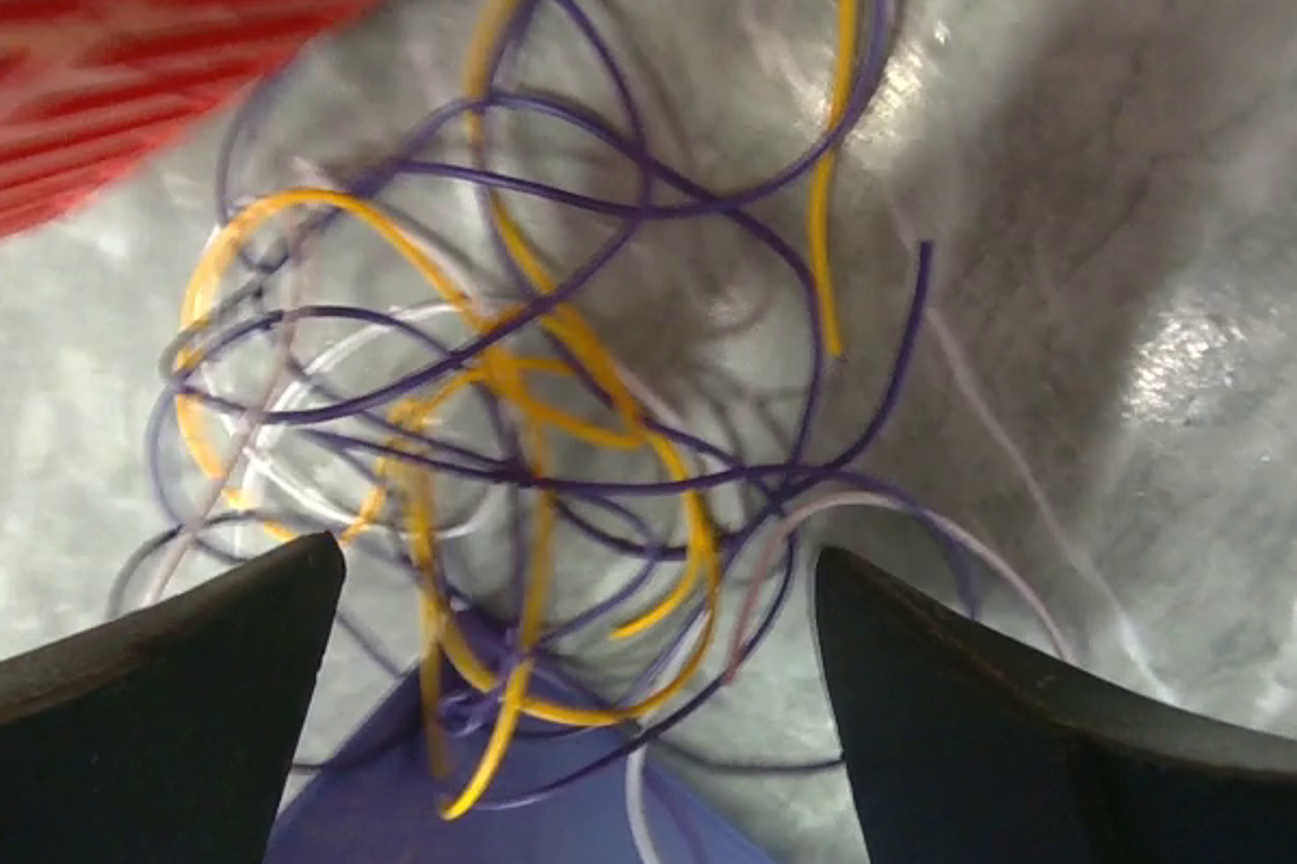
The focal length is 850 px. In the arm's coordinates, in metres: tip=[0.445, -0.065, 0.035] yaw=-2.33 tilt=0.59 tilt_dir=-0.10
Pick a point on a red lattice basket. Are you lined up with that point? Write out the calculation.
Red lattice basket: pixel (74, 44)
Going straight down, the gripper lands at: (613, 508)
Error right in the picture ≈ -0.031 m
Error up in the picture ≈ 0.081 m
Picture right, in the arm's axes = (cos(yaw), sin(yaw)) = (cos(-2.33), sin(-2.33)) = (-0.688, -0.725)
Picture up, in the arm's axes = (-sin(yaw), cos(yaw)) = (0.725, -0.688)
Move = error right × picture right + error up × picture up = -0.031 × (-0.688, -0.725) + 0.081 × (0.725, -0.688) = (0.080, -0.033) m
Goal = tip + move = (0.445, -0.065) + (0.080, -0.033) = (0.525, -0.098) m
Distance to move = √(0.080² + (-0.033)²) = 0.087 m
Lined up (within 0.02 m)? 0.087 ≥ 0.02, so no
